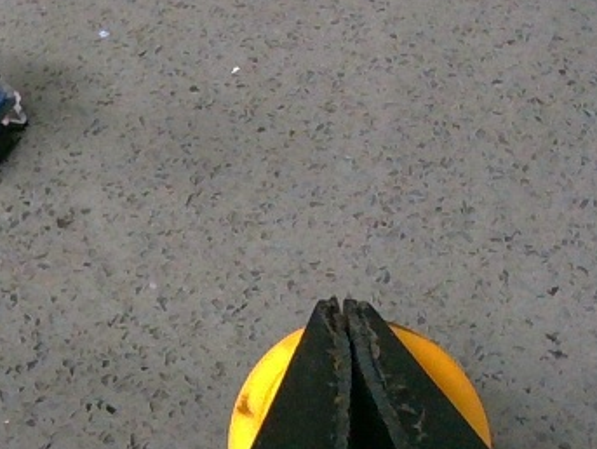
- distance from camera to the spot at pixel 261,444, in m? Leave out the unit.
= 0.072
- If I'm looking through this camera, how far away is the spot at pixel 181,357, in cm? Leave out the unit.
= 19.5
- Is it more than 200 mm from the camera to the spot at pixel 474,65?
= Yes.
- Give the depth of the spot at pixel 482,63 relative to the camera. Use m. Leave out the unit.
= 0.245
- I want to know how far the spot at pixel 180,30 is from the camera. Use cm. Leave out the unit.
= 26.2
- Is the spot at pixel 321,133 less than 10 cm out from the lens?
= No.
